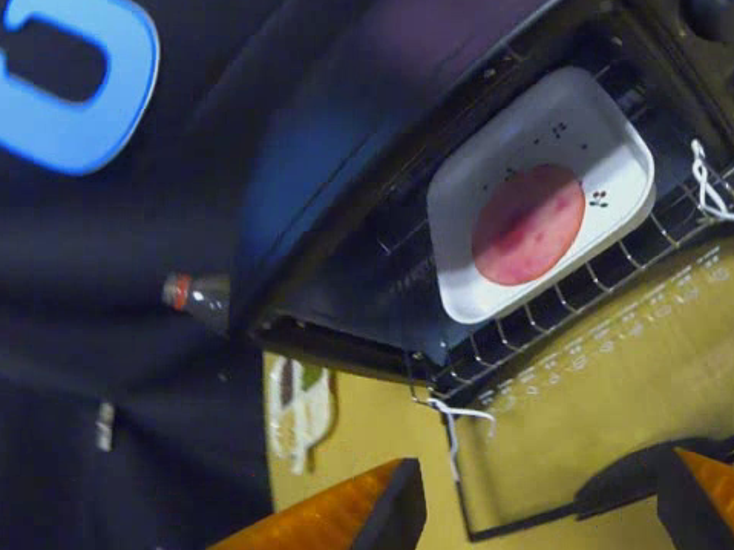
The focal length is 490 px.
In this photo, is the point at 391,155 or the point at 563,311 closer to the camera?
the point at 391,155

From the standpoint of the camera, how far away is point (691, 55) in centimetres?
15.3

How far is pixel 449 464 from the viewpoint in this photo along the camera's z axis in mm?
355

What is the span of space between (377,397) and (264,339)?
0.641 feet

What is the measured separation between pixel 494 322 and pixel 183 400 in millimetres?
727

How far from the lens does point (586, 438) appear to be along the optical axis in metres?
0.271

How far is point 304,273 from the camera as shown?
0.252 meters

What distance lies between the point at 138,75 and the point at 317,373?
0.492m

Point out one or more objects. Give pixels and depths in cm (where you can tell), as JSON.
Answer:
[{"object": "wire rack", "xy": [601, 267]}, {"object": "door handle", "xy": [639, 474], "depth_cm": 23.2}, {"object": "orange cap", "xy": [184, 293], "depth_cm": 47.1}, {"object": "white tray", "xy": [547, 204]}, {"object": "toaster oven", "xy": [524, 137]}]

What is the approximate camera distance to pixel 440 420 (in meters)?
0.379

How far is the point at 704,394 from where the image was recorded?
0.720 feet

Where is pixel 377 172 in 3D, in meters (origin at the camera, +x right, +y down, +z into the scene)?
(0.003, -0.048, 0.203)

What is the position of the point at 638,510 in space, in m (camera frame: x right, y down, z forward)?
(0.140, 0.162, 0.222)

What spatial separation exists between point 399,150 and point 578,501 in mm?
254

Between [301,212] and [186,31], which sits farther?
[186,31]

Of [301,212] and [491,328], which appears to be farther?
[491,328]

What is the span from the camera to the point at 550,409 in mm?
302

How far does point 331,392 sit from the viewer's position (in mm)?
528
